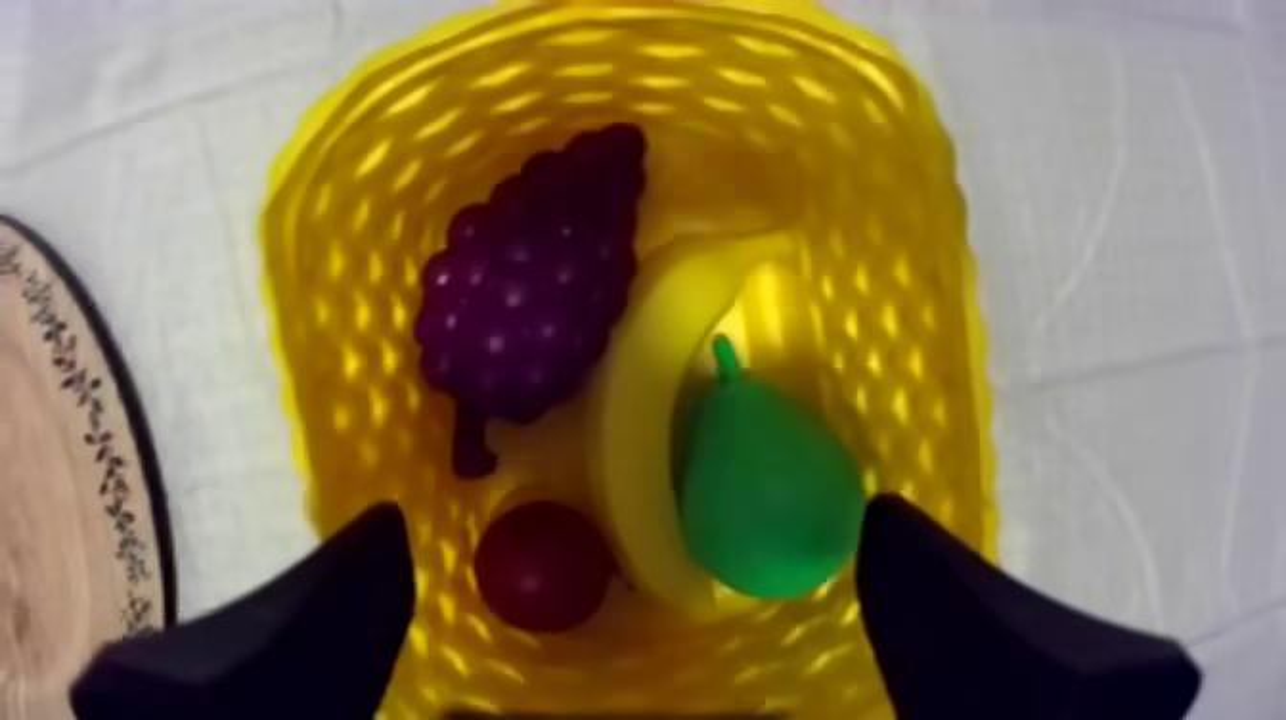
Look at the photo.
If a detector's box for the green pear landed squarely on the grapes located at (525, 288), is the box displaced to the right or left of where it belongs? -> left
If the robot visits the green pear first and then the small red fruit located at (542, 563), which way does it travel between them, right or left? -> left
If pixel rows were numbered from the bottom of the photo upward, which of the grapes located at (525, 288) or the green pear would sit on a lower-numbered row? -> the green pear
